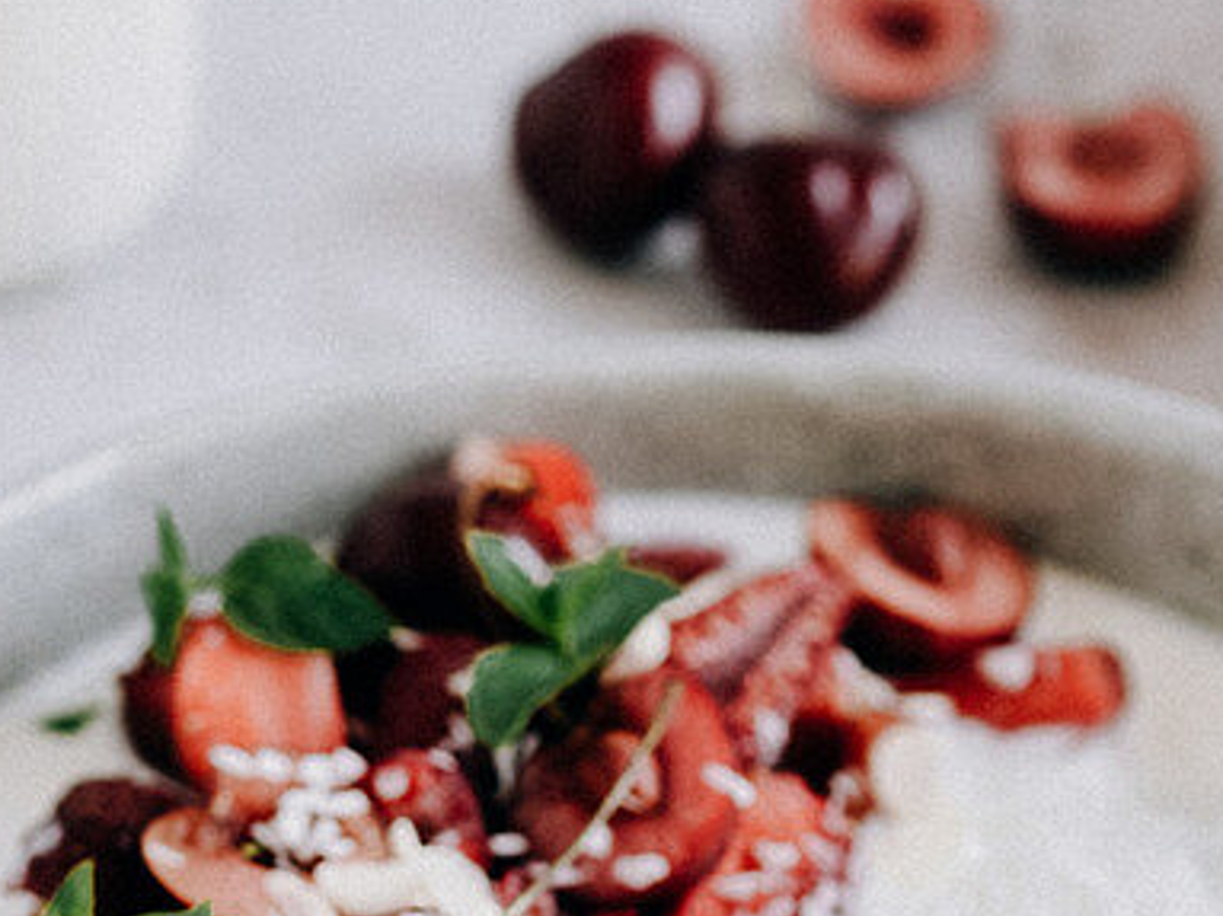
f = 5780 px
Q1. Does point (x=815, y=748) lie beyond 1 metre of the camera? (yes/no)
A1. No

